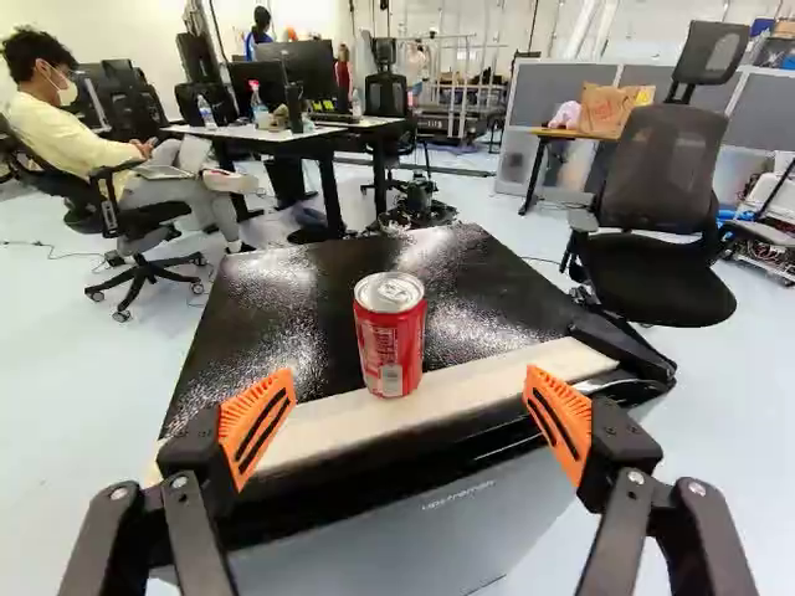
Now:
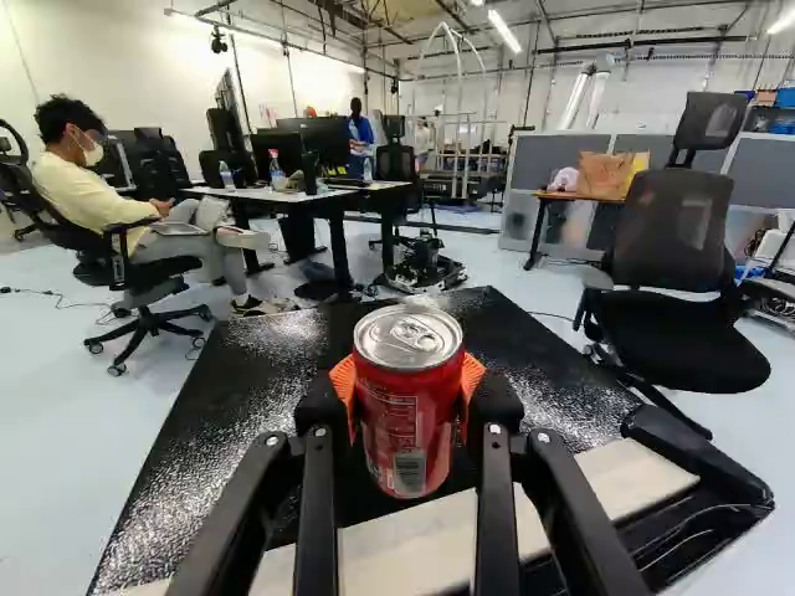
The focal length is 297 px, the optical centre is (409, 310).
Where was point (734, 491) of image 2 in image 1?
[645, 371]
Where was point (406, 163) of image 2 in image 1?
[398, 95]
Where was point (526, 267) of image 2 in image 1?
[521, 212]
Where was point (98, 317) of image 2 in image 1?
[93, 266]
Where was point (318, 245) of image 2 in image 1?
[308, 189]
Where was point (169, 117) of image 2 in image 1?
[136, 46]
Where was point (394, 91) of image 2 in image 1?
[384, 7]
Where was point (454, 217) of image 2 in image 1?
[449, 159]
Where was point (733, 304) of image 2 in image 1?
[713, 246]
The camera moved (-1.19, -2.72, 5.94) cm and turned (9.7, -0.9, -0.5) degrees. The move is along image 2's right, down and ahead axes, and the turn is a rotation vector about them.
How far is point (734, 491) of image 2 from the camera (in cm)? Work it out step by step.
In image 1: (645, 371)
Lens distortion: too large to triangulate
Depth by eye ≈ 21.6 cm
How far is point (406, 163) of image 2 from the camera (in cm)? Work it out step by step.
In image 1: (398, 95)
Lens distortion: small
Without the rotation = (398, 95) rotated by (-9.7, 0.9, 0.5) degrees = (405, 164)
Parallax in x = 405 - 406 = -1 px, too small to triangulate
Depth by eye ≈ 261.0 cm
